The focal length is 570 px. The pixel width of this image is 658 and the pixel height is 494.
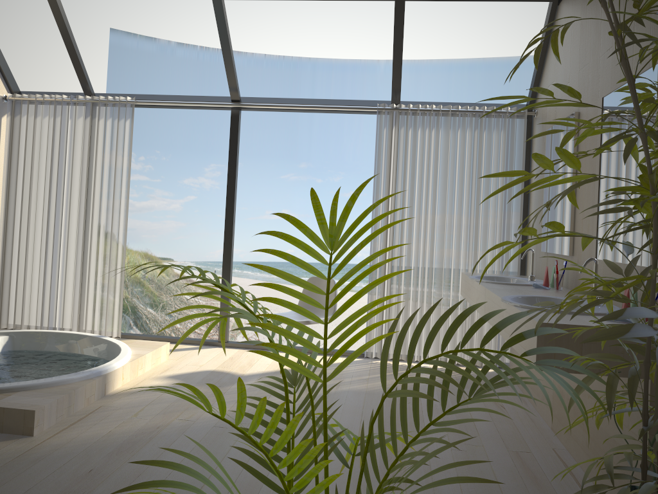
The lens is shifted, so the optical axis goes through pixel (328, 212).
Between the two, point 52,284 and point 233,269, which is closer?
point 52,284

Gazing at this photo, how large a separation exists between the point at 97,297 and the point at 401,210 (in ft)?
8.87

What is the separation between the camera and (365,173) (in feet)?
49.5

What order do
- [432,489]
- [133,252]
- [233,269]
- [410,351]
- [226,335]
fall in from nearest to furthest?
[410,351] < [432,489] < [226,335] < [133,252] < [233,269]

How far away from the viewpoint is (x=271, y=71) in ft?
49.7

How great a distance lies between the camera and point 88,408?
3.17 m

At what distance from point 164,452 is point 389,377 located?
76.4 inches

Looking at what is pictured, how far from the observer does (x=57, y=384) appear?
3139mm

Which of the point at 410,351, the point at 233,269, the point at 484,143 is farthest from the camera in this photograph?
the point at 233,269

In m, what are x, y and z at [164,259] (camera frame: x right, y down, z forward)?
(-4.16, 1.18, 14.37)

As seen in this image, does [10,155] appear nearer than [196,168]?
Yes

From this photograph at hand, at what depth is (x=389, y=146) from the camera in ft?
15.2

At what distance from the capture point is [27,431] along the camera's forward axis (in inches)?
108

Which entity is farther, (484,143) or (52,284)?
(52,284)

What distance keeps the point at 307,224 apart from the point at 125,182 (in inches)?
406

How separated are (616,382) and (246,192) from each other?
46.8 feet

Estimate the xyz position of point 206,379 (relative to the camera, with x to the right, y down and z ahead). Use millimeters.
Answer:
(-832, 1130, 3866)

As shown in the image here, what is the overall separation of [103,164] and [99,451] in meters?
2.89

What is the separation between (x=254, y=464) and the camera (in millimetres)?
2551

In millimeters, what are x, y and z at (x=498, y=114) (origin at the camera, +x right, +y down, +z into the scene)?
(1360, -784, 4553)

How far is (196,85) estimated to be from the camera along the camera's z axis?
1468 centimetres

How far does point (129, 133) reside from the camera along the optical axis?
16.2 feet

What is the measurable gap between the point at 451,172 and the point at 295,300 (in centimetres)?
1100
